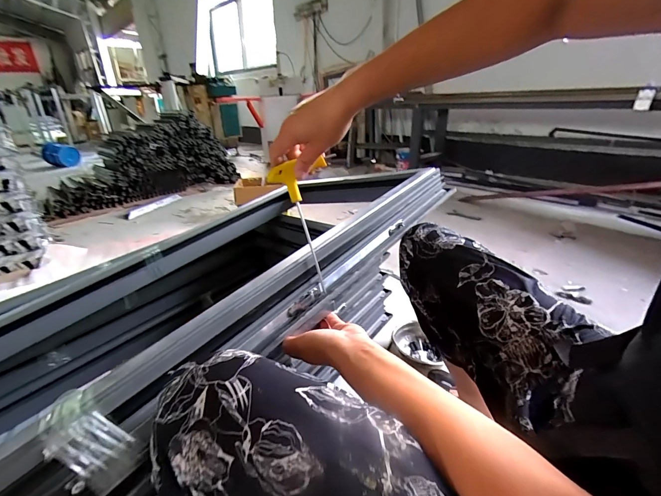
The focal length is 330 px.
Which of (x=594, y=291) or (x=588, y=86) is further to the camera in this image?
(x=588, y=86)

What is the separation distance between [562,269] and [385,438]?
153.0 centimetres

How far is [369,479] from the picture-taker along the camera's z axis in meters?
0.226

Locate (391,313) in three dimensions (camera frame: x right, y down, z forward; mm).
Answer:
(193, 210, 1076)

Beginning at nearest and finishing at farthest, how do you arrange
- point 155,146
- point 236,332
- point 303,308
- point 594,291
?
point 236,332 → point 303,308 → point 594,291 → point 155,146

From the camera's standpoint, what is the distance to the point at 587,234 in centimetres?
177.2

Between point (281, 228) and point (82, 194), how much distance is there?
1927 millimetres

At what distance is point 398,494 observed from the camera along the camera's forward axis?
226 mm

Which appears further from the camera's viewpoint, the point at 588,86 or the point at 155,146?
the point at 155,146

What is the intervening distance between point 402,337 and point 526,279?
1.866 ft

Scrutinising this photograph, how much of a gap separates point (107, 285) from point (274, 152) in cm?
57.8

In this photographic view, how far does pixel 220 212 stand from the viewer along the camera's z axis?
2.308 meters

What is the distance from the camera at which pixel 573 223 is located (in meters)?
1.944

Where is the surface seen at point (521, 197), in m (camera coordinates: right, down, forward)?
(1.280, -0.343, 2.287)

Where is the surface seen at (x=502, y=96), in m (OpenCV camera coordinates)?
(0.951, -0.846, 1.879)

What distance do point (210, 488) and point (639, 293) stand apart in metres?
1.578

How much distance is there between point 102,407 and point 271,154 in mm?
332

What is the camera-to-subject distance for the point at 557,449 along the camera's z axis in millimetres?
290

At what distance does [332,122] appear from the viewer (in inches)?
15.49

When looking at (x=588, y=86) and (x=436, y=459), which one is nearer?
(x=436, y=459)

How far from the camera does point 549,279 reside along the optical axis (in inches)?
56.14

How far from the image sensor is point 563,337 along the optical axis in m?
0.437

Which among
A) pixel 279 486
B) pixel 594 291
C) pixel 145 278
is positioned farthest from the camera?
pixel 594 291
